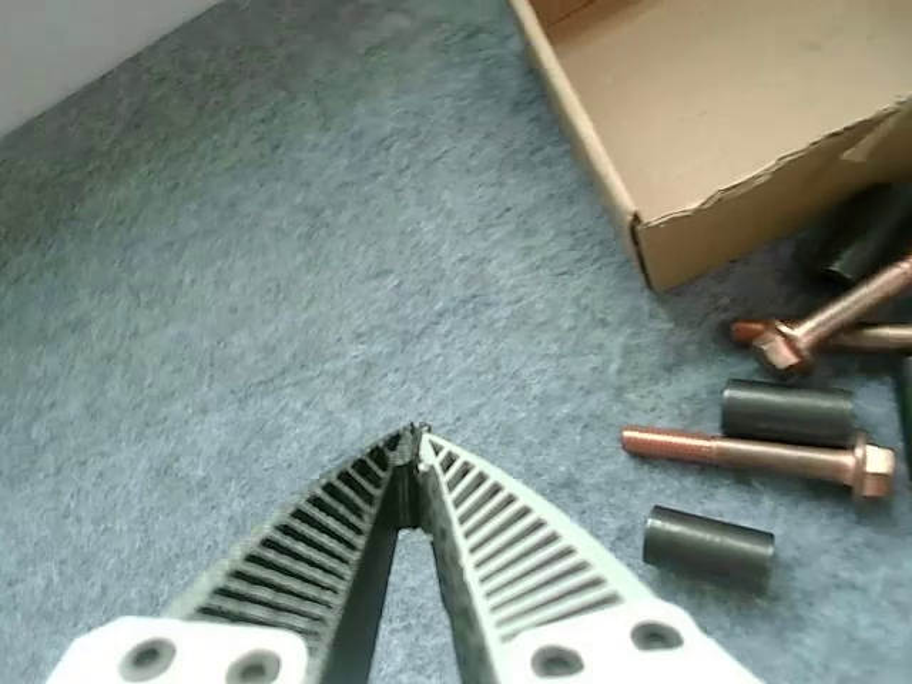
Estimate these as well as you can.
### hey, in this photo is the copper bolt at (865, 466) on the left or right side of the short dark metal sleeve at (694, 545)? Format: JSON
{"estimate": "right"}

### Left or right: in which direction does the box at (723, 120) need to move to be horizontally centred, with the camera kept still? Format: JSON
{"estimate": "left"}

### To head to the short dark metal sleeve at (694, 545), should the box at (723, 120) move down or up in the image? Format: JSON
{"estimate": "down"}

### The copper bolt at (865, 466) stays where it is. Does the box at (723, 120) need to move up or down in the image to get there? Format: JSON
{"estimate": "down"}

